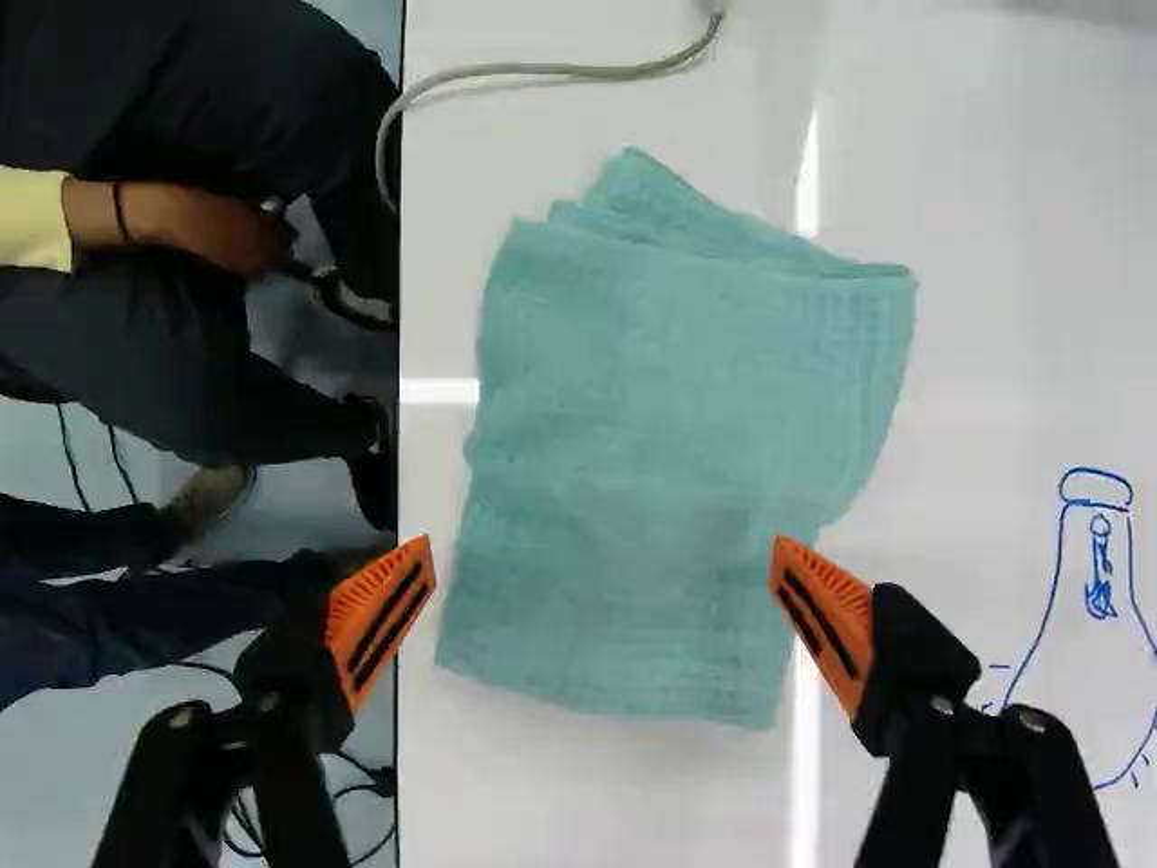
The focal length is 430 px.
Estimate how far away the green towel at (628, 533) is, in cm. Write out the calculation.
Real size ~ 23.7 cm
Edge pixels: (571, 707), (735, 215)
Size in the image = sqrt((735 - 571)**2 + (707 - 215)**2) = 519 px
Depth = focal length * real size / size in the image = 430 * 23.7 / 519 = 19.6 cm
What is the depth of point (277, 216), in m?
0.505
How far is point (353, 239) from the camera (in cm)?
56.3
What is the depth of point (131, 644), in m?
0.534
